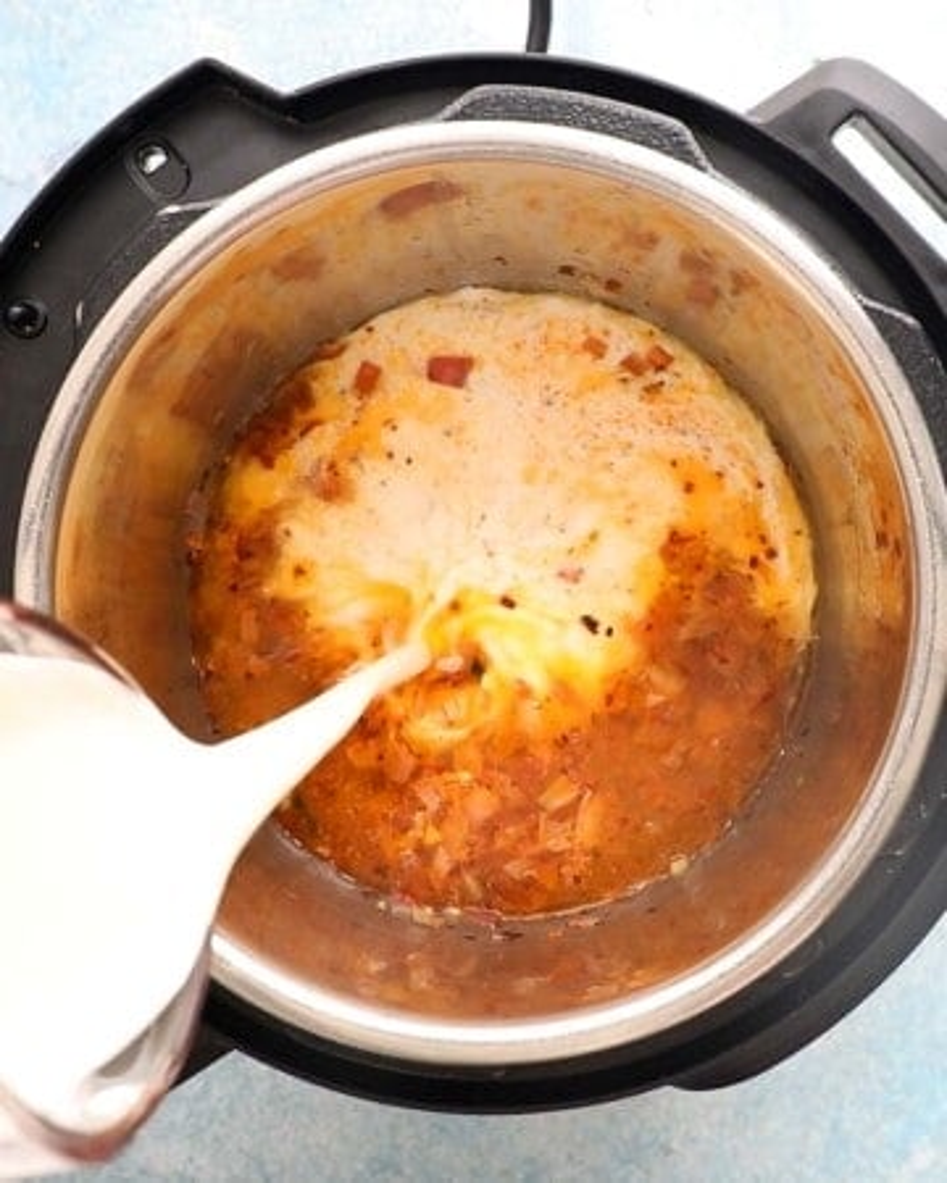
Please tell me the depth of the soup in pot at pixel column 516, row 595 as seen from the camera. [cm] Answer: 97.0 cm
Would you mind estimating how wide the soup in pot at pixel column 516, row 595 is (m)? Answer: 0.213 m
